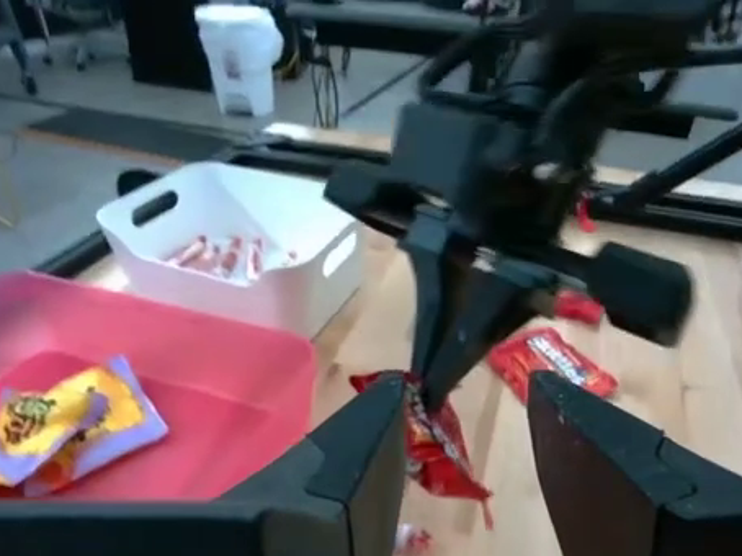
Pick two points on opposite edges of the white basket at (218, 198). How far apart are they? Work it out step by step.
Physical size ≈ 21.8 cm
Edge pixels: (102, 208), (362, 271)
Apparent size = √((362 − 102)² + (271 − 208)²) = 268 px
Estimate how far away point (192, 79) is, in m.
3.932
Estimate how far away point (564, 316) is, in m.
0.468
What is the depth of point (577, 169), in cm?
24.0
